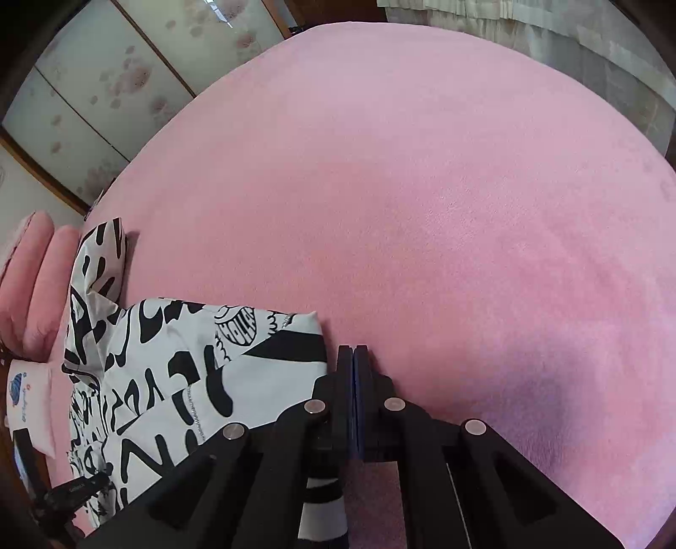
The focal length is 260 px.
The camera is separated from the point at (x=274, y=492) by 5 centimetres.
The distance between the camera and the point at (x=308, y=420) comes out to 8 centimetres.
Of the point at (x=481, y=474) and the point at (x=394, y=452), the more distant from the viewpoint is the point at (x=394, y=452).
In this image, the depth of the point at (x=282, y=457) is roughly 6 centimetres.
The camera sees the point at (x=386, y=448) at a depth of 7 centimetres.
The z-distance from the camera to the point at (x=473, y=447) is 6 centimetres.
